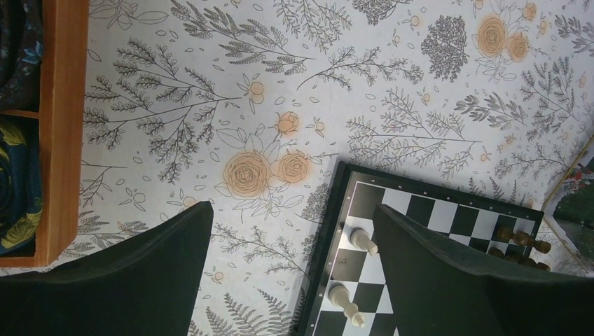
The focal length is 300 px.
Prompt: the depth at the dark cloth @ (19,134)?
Response: ~15.8cm.

Prompt: Side of the dark cloth @ (19,134) with respect to the end effector: left or right?
Response: Left.

Prompt: In the direction the gripper is pointing, how far off is the wooden tray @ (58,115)?
Response: ~5.2cm.

Prompt: How far must the fingertips go to be at the board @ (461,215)?
Response: ~24.6cm.

Prompt: Side offset from my fingertips to the wooden tray?
Response: 13.5cm left.

